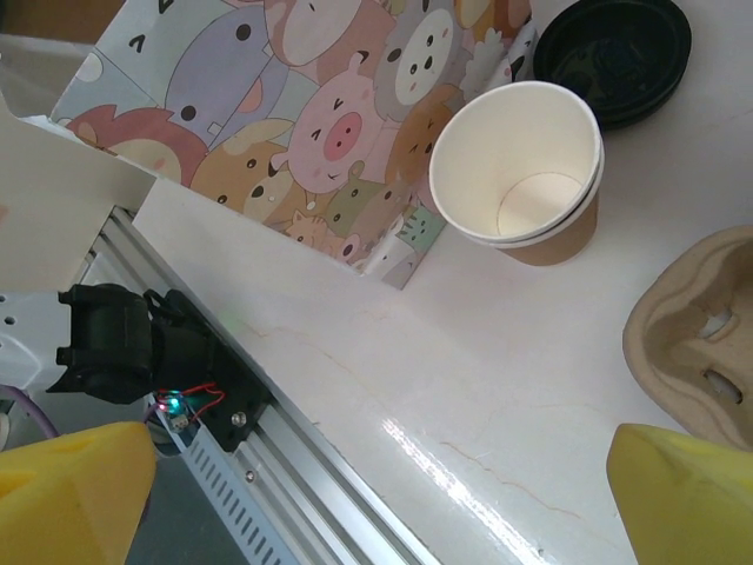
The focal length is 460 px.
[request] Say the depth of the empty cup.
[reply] 12.0 inches
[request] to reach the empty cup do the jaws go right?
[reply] yes
